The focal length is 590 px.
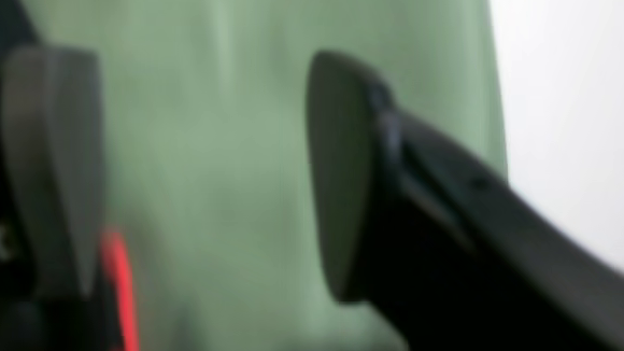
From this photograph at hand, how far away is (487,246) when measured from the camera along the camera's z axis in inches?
2.85

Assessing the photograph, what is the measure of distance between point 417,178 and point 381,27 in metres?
0.131

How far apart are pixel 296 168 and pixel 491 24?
88 millimetres

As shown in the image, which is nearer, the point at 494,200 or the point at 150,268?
the point at 494,200

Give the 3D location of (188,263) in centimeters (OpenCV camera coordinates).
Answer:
(-3.9, 2.8, 18.3)

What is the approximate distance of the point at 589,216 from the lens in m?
0.233

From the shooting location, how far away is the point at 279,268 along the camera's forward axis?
0.630 feet

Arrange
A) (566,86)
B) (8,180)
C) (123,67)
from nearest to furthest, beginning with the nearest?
(8,180), (123,67), (566,86)

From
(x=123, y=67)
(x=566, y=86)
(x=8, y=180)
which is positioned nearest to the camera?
(x=8, y=180)

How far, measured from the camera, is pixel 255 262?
18.9 cm

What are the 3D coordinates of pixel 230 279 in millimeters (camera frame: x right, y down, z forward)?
(-26, 33, 187)

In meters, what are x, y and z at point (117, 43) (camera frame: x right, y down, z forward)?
(-0.061, -0.041, 0.176)

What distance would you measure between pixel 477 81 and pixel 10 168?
0.173 meters

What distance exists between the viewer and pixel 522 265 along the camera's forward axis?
69mm

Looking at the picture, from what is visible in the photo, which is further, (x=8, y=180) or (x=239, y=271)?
(x=239, y=271)

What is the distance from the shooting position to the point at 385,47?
0.675ft

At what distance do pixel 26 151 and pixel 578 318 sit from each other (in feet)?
0.223

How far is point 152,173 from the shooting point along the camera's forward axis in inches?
7.05

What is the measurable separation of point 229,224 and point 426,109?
0.078 metres

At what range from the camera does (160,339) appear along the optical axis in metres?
0.180

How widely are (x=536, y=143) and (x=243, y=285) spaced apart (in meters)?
0.116

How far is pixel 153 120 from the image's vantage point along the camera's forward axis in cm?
17.9

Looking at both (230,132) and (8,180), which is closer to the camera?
(8,180)
